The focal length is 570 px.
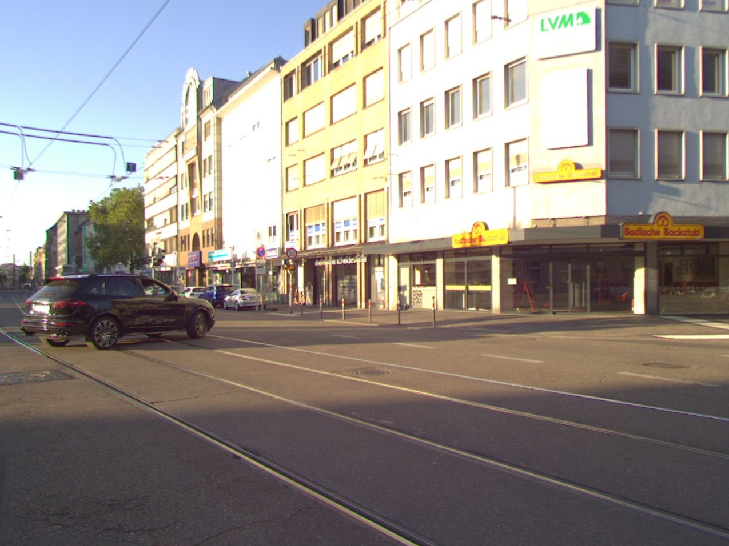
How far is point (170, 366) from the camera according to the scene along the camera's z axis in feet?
34.6

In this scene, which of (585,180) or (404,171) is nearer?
(585,180)

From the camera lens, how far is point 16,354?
1285 centimetres

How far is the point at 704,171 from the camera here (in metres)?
21.3

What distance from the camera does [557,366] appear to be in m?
9.98

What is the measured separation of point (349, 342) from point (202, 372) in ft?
17.7

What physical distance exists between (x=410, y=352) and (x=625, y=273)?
944 inches

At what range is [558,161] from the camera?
68.6ft

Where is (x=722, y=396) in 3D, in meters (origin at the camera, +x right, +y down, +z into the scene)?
(4.46, 1.49, 7.10)

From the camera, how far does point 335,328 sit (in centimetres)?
2094

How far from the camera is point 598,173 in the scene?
20.2m

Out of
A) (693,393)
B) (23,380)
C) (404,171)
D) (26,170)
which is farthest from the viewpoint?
(404,171)

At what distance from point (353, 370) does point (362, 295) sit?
2162 centimetres

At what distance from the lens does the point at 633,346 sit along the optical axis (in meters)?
13.6

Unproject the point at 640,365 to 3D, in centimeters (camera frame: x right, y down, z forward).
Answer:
(495, 160, 1021)

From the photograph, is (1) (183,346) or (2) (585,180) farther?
(2) (585,180)

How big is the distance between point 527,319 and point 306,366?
41.7 ft

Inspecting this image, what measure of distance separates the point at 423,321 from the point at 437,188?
6.74 meters

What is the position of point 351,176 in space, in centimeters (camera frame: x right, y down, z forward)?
(-72, -529, 3238)

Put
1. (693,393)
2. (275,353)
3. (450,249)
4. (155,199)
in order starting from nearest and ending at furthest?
(693,393) → (275,353) → (450,249) → (155,199)

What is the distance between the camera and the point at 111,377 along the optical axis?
9.28 meters

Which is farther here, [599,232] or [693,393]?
[599,232]

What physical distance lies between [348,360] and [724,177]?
1758 centimetres
